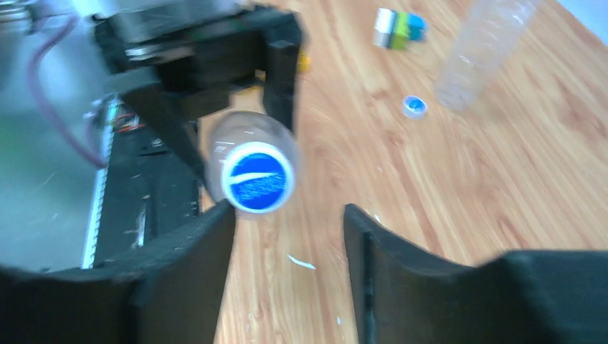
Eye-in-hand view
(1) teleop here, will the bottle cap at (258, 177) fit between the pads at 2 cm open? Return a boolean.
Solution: false
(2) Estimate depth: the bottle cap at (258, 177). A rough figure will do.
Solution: 5 in
